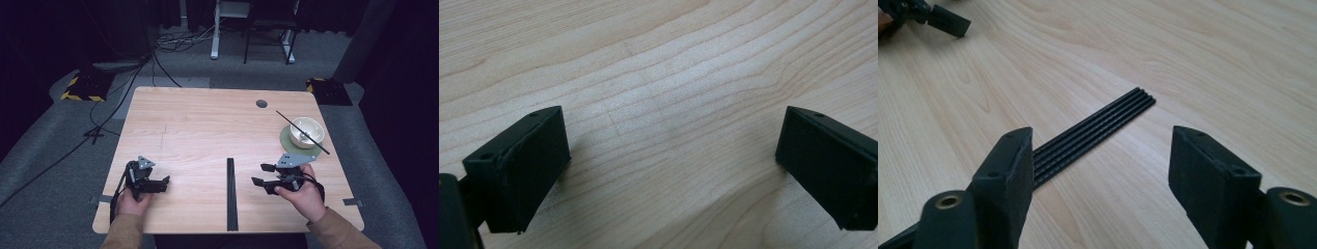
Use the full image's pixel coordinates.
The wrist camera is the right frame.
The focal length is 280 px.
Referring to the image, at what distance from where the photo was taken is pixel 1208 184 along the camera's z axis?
7.8 centimetres

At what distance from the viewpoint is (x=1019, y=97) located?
9.92 inches

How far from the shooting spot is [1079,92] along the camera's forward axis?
254mm

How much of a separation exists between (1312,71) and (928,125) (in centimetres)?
34.9

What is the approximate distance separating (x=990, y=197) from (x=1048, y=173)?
13.9 cm

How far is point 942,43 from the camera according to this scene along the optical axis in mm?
304

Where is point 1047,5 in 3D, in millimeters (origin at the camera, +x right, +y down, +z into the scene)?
(-63, -149, 343)

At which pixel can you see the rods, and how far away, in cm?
(1089, 137), 22.1 cm

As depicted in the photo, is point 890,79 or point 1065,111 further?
point 890,79

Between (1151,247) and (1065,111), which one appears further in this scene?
(1065,111)

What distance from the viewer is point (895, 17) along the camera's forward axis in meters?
0.265

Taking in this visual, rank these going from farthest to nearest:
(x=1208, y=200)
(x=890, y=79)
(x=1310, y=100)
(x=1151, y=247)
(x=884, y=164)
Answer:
1. (x=890, y=79)
2. (x=1310, y=100)
3. (x=884, y=164)
4. (x=1151, y=247)
5. (x=1208, y=200)

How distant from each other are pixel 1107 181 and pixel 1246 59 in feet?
0.612

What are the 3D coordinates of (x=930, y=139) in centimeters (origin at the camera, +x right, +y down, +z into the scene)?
(-14.3, 1.3, 22.5)

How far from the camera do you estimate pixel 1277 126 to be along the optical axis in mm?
228

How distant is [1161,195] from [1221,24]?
21.4 cm

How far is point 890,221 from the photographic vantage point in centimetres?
18.3

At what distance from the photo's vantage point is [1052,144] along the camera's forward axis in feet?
0.713
